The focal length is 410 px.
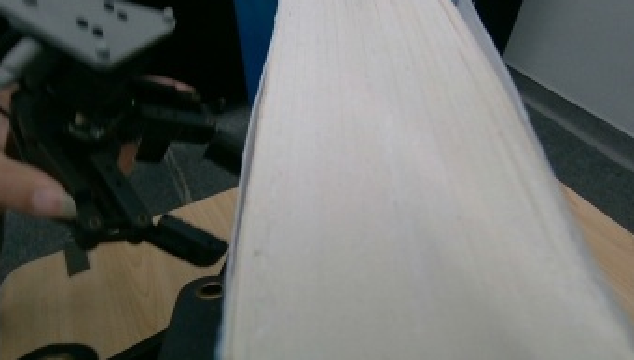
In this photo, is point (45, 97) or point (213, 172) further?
point (213, 172)

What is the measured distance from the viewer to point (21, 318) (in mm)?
370

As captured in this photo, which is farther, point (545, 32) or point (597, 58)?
point (545, 32)

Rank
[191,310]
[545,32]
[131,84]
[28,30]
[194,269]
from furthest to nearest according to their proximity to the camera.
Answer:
[545,32]
[194,269]
[131,84]
[28,30]
[191,310]

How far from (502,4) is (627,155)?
0.673 m

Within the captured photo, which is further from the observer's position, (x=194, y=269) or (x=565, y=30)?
(x=565, y=30)

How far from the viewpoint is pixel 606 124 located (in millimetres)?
1402

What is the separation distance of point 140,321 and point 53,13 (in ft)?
0.902

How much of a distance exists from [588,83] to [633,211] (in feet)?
1.624

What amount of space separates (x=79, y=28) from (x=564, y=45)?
167.3 centimetres

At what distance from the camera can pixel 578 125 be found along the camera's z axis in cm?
149.2

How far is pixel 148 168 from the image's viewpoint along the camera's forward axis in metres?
1.418

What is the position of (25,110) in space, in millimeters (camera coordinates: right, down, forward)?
(-138, -33, 194)

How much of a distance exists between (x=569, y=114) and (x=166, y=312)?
5.322ft

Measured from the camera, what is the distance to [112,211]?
200mm

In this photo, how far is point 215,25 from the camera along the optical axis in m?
1.352

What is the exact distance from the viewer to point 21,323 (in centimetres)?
36.6

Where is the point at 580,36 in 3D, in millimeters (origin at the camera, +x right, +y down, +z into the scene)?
(911, -495, 1399)

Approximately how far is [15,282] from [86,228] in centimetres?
29.3

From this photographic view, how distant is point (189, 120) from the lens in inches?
10.08

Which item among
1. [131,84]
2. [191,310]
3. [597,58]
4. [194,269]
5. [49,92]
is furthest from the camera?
[597,58]

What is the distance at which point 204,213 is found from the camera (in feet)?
1.510

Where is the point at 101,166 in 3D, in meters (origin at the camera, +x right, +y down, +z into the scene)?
(-0.109, -0.006, 0.206)
